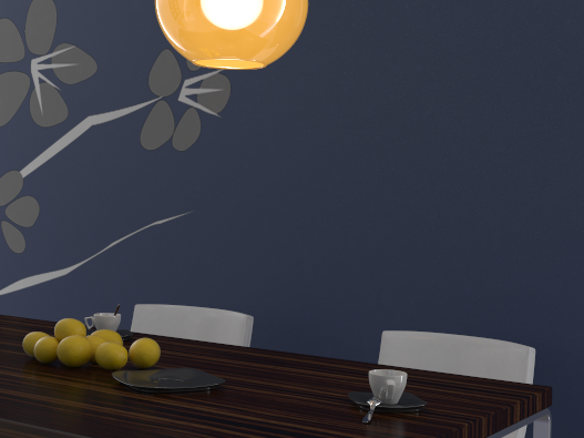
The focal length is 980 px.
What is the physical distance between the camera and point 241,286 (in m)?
4.11

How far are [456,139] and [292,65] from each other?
30.8 inches

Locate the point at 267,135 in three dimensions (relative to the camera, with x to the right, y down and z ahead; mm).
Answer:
(-101, -344, 4043)

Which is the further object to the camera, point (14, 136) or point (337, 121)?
point (14, 136)

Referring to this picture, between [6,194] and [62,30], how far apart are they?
868mm

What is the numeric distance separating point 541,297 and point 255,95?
4.70ft

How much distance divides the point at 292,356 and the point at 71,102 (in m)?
2.34

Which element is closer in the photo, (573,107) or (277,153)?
(573,107)

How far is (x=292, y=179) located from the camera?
3.98 meters

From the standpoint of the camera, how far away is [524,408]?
227 centimetres

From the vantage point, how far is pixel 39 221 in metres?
4.74

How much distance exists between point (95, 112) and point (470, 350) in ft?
7.30

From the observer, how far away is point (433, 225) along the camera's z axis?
12.0ft

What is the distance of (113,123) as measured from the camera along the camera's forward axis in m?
4.49

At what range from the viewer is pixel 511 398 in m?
2.26

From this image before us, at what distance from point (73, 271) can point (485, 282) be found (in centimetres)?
202

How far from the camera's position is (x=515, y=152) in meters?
3.49

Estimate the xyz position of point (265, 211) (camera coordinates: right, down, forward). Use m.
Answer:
(-0.11, -0.03, 4.05)

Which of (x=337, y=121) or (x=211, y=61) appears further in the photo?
(x=337, y=121)

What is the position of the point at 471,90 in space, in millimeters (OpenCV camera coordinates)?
(653, -469, 3575)

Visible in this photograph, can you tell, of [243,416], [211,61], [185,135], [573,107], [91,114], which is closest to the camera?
[243,416]

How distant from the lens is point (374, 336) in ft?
12.4

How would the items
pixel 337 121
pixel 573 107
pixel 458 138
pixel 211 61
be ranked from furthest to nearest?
pixel 337 121, pixel 458 138, pixel 573 107, pixel 211 61
